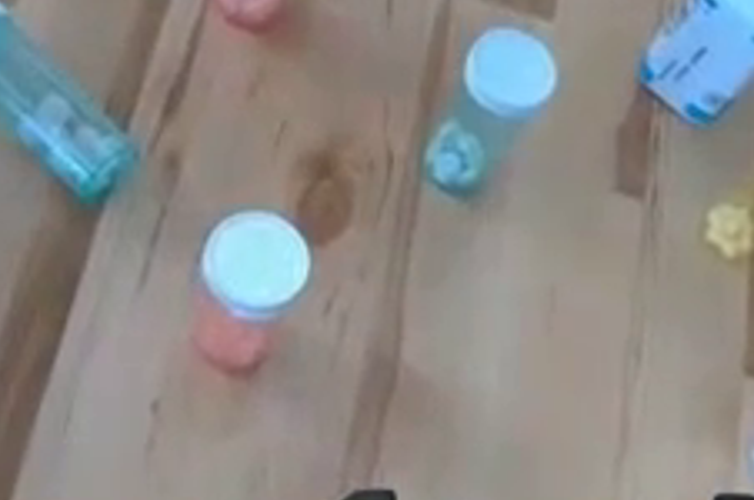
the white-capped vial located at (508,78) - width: 2.4 centimeters
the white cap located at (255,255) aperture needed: 2.8 centimeters
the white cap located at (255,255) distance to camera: 27.6 centimeters
